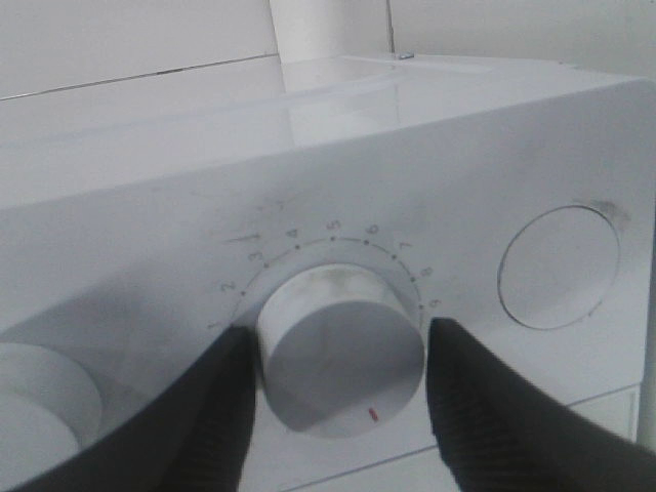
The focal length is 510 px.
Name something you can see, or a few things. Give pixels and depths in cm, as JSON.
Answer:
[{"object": "round button", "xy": [559, 267], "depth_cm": 13.4}]

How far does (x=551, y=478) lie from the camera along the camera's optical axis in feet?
0.21

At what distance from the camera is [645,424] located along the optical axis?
0.17 metres

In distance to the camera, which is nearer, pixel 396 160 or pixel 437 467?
pixel 437 467

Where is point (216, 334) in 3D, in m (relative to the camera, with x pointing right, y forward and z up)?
(-0.026, 0.121, -0.025)

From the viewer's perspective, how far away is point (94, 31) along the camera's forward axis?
67.3 cm

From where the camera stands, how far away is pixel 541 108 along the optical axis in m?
0.12

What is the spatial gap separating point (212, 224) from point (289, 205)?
0.057 ft

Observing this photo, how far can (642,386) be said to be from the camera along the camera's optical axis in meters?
0.17

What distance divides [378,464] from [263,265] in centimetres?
7.1

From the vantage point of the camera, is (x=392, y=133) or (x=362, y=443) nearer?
(x=392, y=133)

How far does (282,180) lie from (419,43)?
228 millimetres

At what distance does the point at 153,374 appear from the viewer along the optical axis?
0.12 metres

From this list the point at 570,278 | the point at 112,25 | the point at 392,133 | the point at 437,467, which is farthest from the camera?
the point at 112,25

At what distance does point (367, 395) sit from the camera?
0.11m

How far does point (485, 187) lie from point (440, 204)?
0.039 feet

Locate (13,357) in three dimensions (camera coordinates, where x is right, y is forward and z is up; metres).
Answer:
(-0.061, 0.100, -0.025)

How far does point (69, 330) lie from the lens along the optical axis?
0.11m
